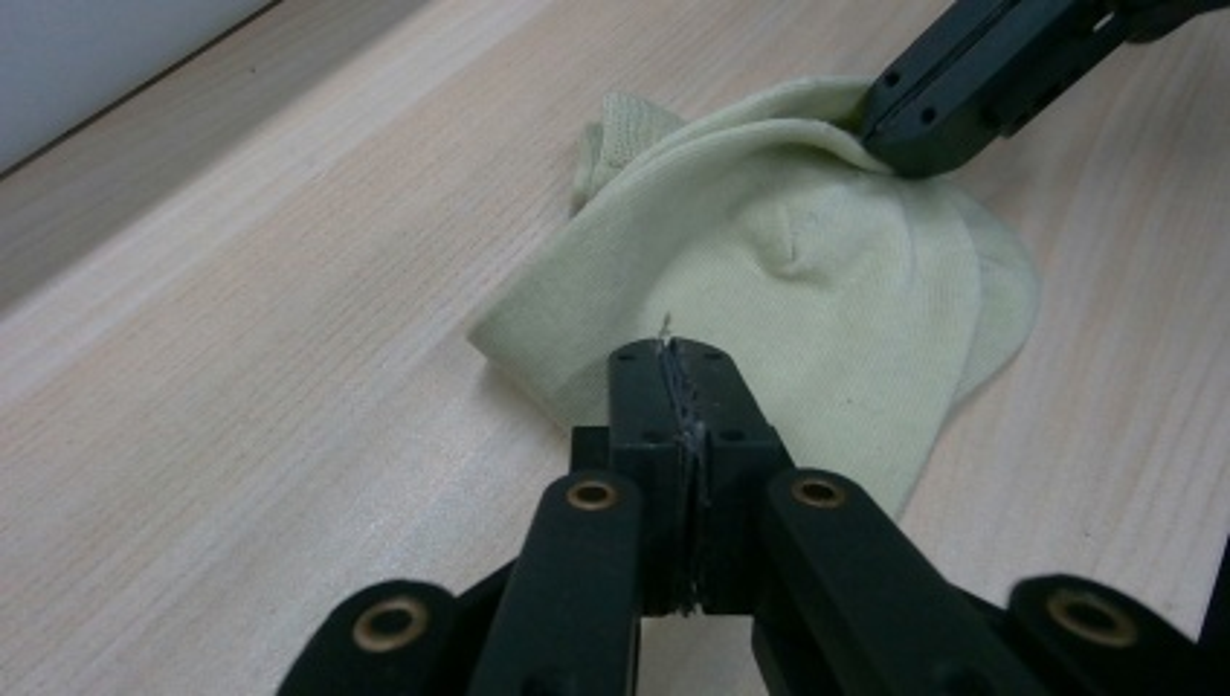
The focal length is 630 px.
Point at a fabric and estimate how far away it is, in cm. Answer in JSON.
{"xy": [831, 268], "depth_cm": 12.3}
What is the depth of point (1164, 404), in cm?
13.0
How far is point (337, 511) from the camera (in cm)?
11.1
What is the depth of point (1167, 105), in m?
0.171
